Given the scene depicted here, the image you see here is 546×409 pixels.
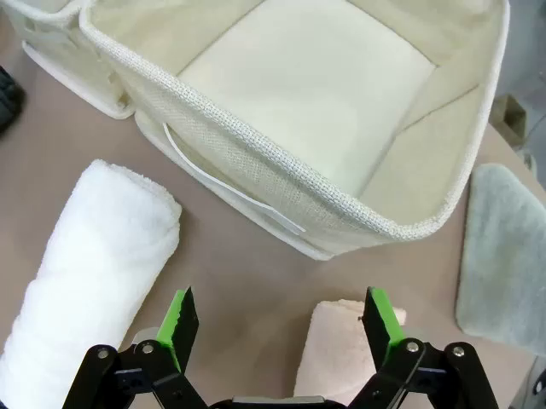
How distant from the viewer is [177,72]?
25.4 centimetres

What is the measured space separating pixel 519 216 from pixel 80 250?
34.7 centimetres

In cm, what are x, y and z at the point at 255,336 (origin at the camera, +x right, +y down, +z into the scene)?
(-1.4, 10.1, 24.0)

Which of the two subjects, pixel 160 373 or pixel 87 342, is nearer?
pixel 160 373

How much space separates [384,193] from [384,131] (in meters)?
0.101

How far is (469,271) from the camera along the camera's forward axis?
0.257 m

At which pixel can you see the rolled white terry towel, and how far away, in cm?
(85, 264), 16.4 cm

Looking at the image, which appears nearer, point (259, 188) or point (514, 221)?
point (259, 188)

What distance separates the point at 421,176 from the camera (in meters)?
0.168

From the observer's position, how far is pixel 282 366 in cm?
23.9

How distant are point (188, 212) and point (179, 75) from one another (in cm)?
13.2

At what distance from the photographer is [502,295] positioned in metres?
0.213

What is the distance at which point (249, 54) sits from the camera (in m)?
0.277

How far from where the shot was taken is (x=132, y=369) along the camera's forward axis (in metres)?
0.085

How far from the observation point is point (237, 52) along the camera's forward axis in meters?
0.276

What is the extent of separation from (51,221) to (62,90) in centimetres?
13.6

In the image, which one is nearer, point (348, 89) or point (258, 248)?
point (258, 248)

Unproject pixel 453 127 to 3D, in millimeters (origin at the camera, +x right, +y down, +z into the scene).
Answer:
(109, -51, 161)
